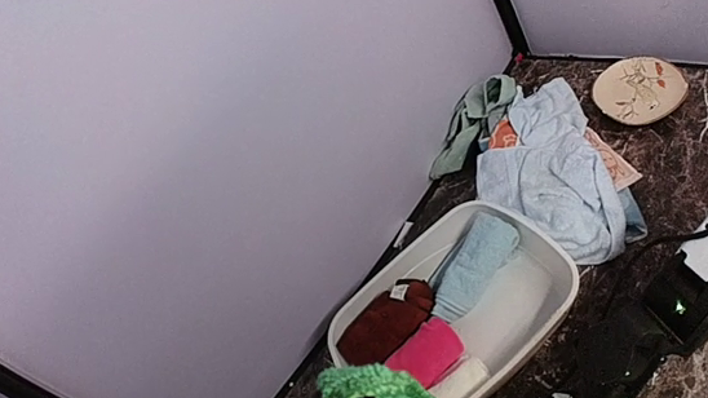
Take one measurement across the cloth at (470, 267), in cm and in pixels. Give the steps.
Physical size ≈ 17.6 cm
Endpoints: (436, 316), (503, 221)
Size in pixels = √((503 - 436)² + (316 - 221)²) = 116 px
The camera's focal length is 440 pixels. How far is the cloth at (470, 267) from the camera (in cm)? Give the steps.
Distance = focal length × physical size / size in pixels = 440 × 17.6 / 116 = 66.8 cm
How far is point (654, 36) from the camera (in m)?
0.766
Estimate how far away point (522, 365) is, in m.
0.533
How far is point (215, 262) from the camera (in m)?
0.658
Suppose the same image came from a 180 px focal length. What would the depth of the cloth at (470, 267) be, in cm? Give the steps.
Distance = focal length × physical size / size in pixels = 180 × 17.6 / 116 = 27.3 cm
